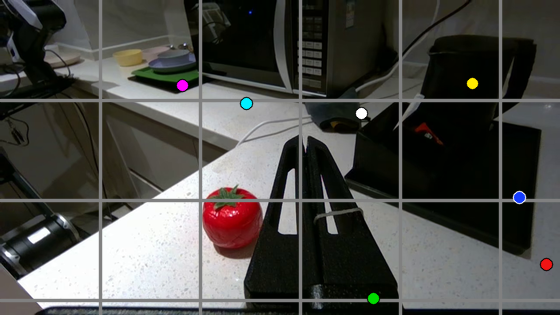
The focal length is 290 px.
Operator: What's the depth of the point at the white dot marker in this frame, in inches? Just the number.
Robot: 27.0
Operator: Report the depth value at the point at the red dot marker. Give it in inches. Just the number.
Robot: 13.0
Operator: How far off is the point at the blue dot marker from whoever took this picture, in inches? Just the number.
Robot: 16.3
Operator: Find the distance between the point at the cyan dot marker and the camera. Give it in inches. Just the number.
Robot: 29.9
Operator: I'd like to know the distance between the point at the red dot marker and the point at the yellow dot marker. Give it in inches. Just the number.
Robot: 10.9
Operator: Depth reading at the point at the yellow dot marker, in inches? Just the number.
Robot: 17.9
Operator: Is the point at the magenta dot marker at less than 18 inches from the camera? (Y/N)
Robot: N
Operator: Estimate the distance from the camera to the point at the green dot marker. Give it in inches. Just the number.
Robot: 2.5
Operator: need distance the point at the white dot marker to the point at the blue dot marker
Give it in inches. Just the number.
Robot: 14.1
